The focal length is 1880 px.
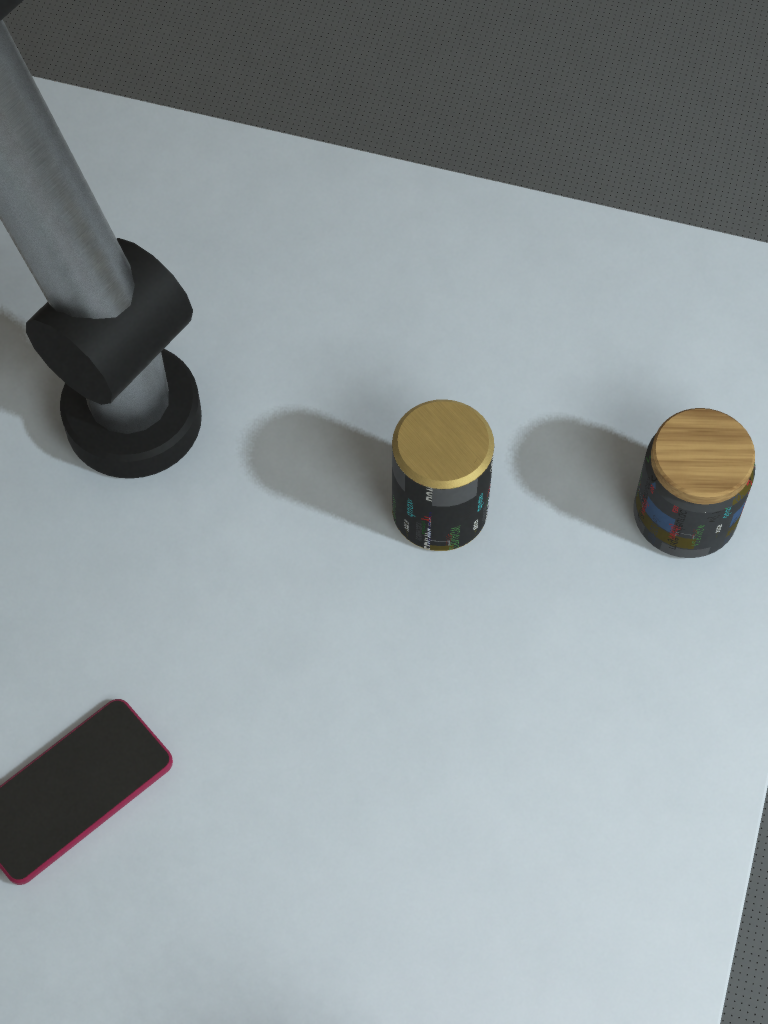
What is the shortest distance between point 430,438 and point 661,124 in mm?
1423

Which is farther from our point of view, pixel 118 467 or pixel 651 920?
pixel 118 467

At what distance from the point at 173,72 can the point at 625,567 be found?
150.6 cm

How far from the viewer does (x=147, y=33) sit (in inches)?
107.07

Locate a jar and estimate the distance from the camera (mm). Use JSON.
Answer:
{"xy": [694, 483], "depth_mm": 1347}

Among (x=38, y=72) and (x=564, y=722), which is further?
(x=38, y=72)

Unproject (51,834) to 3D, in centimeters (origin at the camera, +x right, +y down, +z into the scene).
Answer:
(-23.5, 22.8, 132.6)

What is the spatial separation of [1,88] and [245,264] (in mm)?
408

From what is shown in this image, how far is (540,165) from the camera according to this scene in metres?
2.61

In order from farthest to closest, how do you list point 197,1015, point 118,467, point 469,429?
point 118,467
point 469,429
point 197,1015

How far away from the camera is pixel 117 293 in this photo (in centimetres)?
131.3

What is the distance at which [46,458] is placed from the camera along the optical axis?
147.4 cm

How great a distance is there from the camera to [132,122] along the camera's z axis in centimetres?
162.5

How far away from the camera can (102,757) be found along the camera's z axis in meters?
1.35

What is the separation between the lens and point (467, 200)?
62.45 inches

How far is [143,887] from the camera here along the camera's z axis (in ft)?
4.32

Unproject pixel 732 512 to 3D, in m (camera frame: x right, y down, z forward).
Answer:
(0.255, 0.000, 1.374)

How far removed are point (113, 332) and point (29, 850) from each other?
1.211 ft
